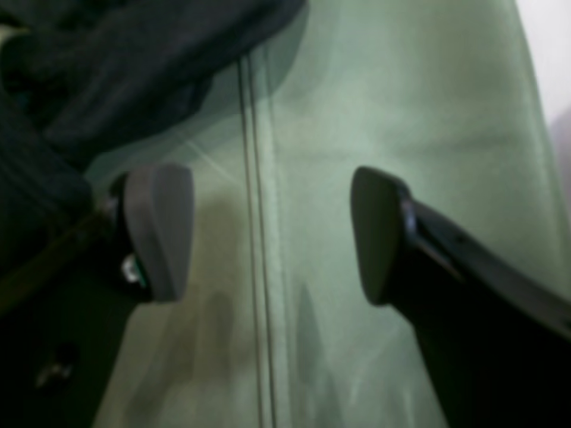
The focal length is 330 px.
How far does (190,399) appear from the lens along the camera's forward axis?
0.181 m

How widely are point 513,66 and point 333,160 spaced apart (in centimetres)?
12.5

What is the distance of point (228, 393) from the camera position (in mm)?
182

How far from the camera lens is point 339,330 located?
0.187 m

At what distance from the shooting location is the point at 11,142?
0.481ft

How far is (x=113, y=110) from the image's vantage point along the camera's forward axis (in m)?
0.152

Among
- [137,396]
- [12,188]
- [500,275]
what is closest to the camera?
[500,275]

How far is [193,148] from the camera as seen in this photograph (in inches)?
7.69

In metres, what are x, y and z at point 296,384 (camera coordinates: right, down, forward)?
(0.006, 0.096, 0.183)

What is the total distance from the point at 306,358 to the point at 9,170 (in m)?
0.179

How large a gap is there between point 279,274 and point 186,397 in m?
0.087

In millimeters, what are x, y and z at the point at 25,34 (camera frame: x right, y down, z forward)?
(-136, -95, 163)

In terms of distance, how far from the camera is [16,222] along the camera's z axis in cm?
14.9

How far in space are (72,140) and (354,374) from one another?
19.1 cm

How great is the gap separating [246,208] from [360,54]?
0.389 ft

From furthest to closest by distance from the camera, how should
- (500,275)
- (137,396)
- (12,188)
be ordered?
(137,396) > (12,188) > (500,275)

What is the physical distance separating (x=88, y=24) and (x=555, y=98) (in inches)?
10.82

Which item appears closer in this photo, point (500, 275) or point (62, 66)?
point (500, 275)

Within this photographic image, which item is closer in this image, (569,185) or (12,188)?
(12,188)

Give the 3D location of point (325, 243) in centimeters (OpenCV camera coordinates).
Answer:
(2.3, 1.7, 19.2)

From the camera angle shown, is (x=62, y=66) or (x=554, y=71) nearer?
(x=62, y=66)

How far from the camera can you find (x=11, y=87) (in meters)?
0.157

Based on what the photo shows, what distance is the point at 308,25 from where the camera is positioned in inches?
8.06
